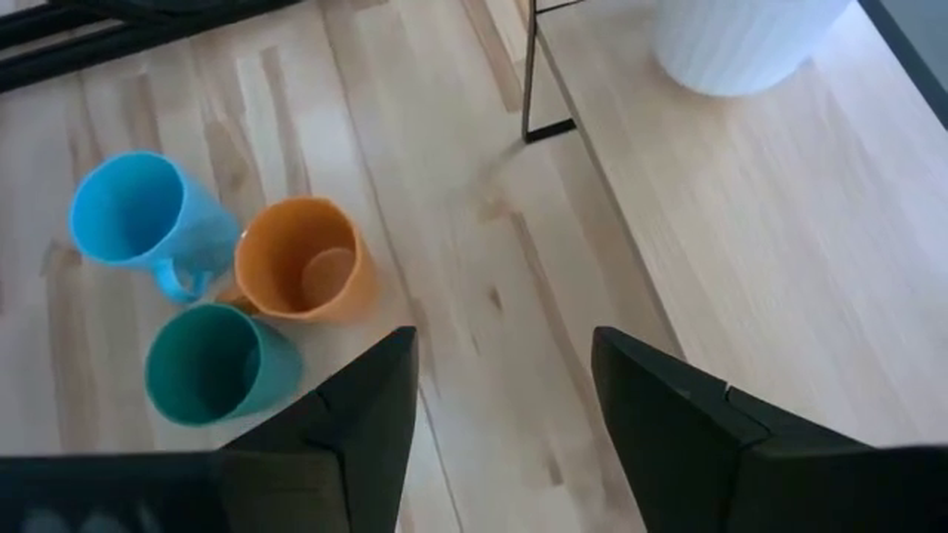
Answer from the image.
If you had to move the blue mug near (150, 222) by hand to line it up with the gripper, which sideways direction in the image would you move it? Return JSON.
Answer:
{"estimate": "right"}
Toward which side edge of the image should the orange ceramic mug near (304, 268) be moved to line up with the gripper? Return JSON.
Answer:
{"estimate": "right"}
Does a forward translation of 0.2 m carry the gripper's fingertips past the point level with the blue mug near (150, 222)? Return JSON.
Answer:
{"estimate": false}
